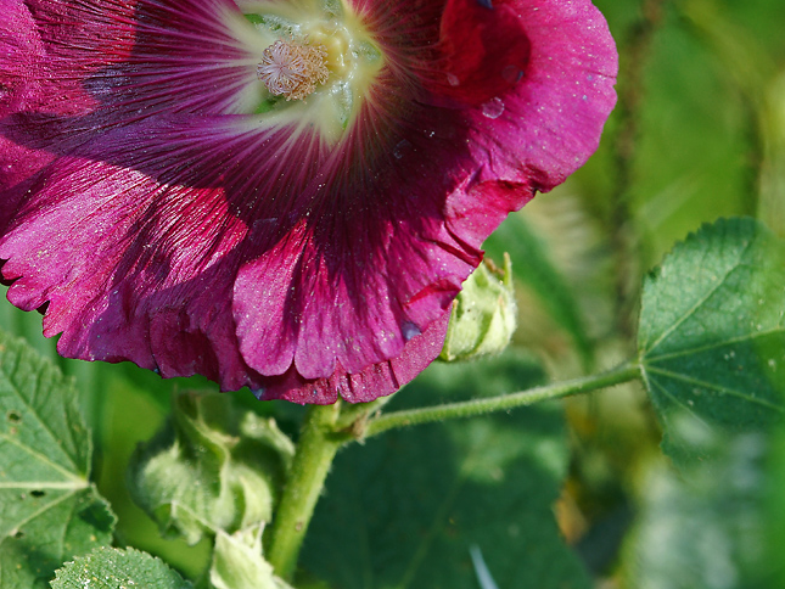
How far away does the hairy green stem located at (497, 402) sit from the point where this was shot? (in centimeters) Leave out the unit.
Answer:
26.2
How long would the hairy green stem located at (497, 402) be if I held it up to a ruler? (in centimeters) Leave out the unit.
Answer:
4.9
